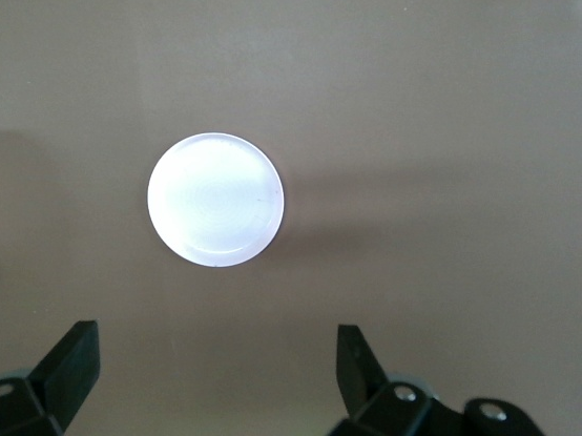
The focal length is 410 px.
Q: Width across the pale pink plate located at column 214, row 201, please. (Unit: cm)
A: 18.6 centimeters
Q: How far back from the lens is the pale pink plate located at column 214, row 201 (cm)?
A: 56.1 centimeters
